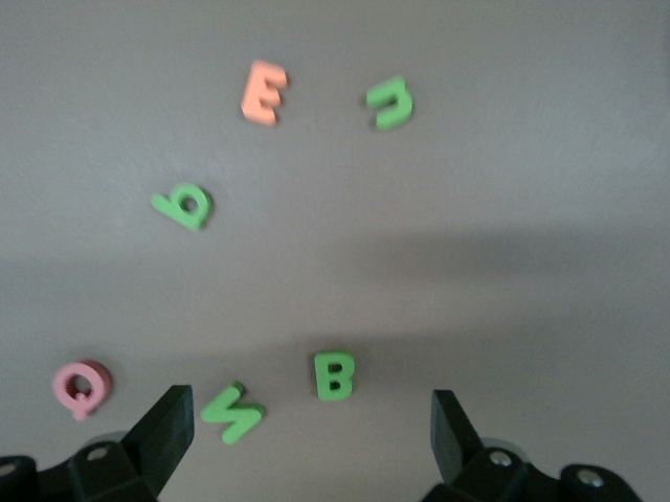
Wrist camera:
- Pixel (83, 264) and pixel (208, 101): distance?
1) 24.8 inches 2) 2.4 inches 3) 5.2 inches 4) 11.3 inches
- 3)
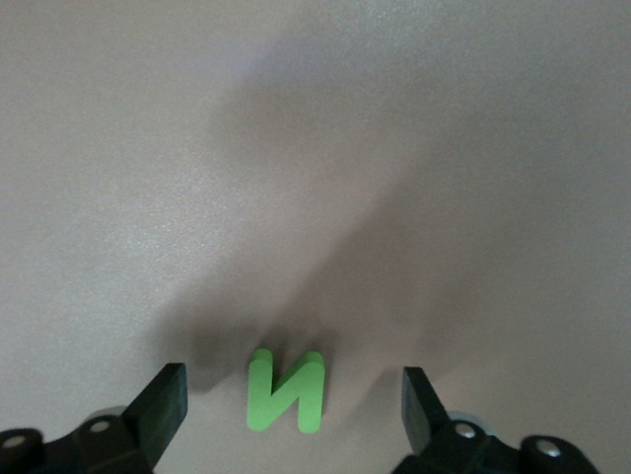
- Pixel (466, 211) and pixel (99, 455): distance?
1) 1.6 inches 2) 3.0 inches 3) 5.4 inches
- 3)
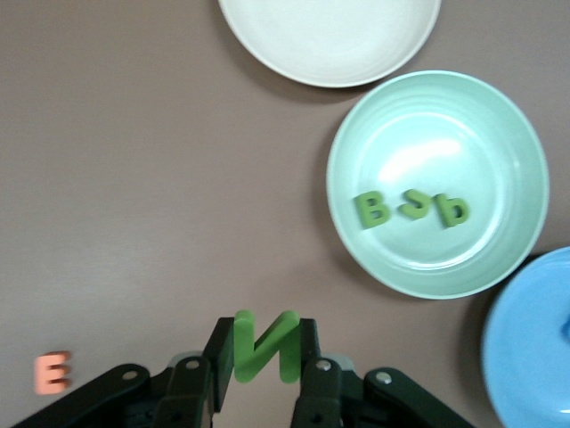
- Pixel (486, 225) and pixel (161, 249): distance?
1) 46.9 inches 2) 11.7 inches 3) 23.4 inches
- 2)
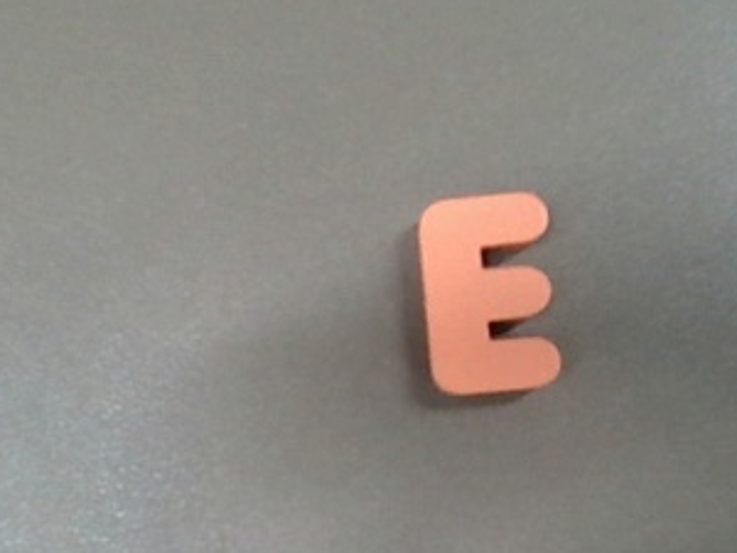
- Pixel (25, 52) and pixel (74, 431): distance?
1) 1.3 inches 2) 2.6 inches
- 2)
